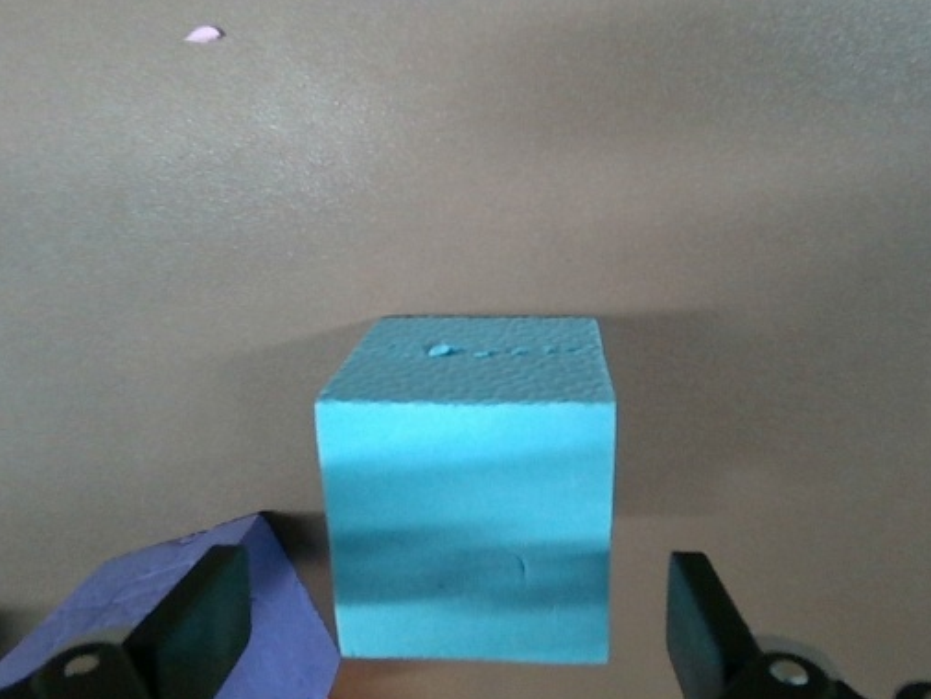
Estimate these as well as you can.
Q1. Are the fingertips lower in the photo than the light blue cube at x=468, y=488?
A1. yes

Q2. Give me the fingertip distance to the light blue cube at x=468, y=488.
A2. 34 mm

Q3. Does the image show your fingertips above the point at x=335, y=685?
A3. yes

